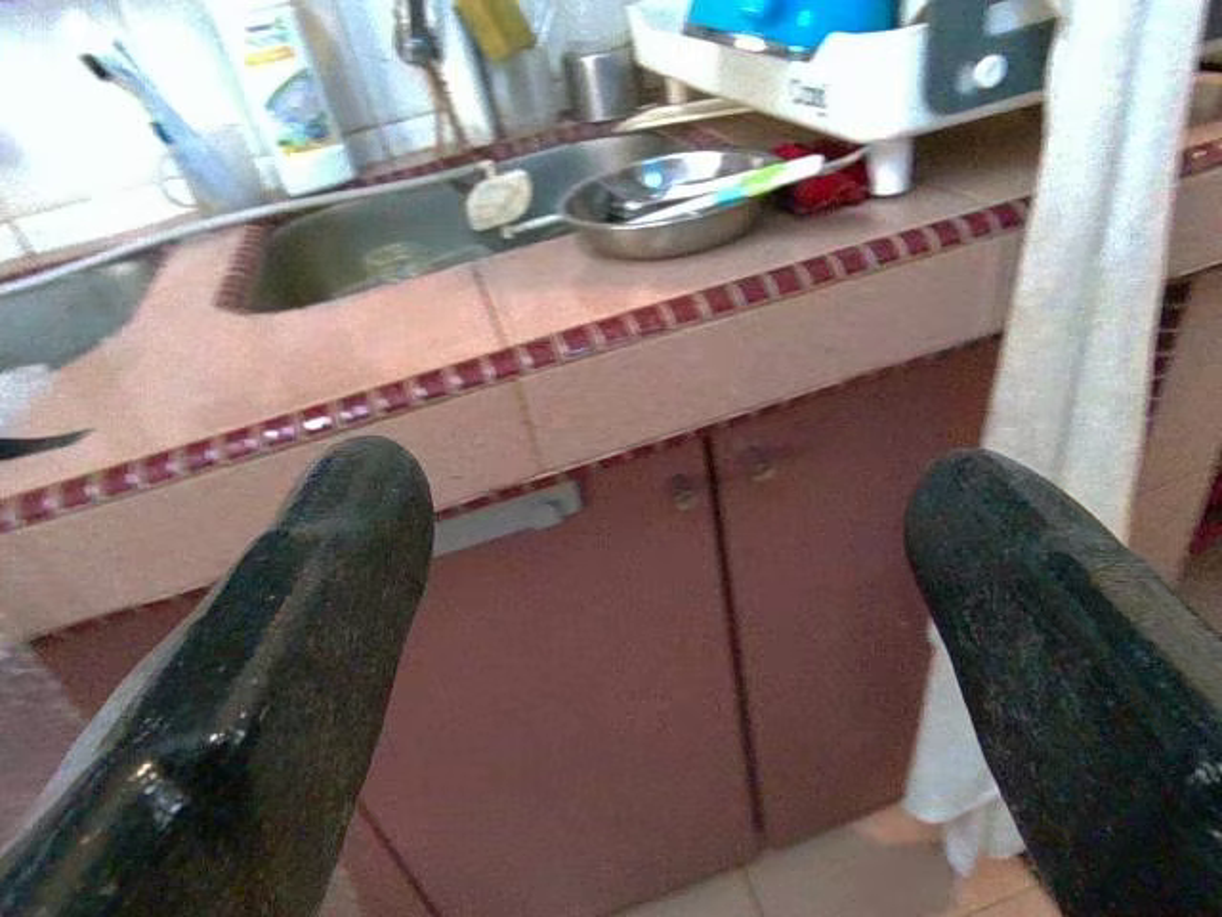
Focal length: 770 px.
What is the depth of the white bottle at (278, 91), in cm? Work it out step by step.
True span ≈ 7.0 cm
Edges: (249, 103), (318, 77)
Apparent span = √((318 - 249)² + (103 - 77)²) = 74 px
Depth = focal length × true span / apparent span = 770 × 7.0 / 74 = 72.8 cm
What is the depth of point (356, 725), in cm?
7.6
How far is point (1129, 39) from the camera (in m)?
0.355
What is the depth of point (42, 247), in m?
0.812
